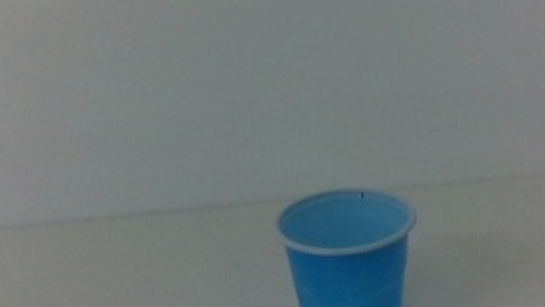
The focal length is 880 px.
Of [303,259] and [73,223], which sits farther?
[73,223]

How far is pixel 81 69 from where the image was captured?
2.076ft

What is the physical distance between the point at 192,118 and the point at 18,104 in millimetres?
126

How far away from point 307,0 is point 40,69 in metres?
0.197

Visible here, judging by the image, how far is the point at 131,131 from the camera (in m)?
0.651

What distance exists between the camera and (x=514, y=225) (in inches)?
22.96

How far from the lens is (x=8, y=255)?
63.4 centimetres

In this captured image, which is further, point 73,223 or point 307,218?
point 73,223

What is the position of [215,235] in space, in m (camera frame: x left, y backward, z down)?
(0.040, -0.623, 0.058)

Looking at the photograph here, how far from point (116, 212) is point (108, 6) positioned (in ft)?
0.519

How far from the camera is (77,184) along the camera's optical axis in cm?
66.6

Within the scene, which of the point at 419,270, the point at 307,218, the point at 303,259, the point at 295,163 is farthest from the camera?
the point at 295,163

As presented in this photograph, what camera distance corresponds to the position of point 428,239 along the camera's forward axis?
0.579 metres

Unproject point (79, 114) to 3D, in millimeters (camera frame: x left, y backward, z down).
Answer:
(141, -646, -28)

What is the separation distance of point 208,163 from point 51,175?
0.117 metres

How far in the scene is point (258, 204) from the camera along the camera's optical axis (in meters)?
0.663

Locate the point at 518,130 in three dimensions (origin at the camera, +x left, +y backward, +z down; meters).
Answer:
(-0.182, -0.651, -0.017)

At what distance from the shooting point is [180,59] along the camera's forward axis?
631 millimetres

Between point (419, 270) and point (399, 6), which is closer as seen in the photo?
point (419, 270)

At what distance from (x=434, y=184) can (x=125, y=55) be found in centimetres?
24.7

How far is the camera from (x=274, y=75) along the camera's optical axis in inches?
25.04

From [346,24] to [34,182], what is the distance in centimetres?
26.1

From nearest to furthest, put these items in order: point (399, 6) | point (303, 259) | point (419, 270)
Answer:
point (303, 259) → point (419, 270) → point (399, 6)
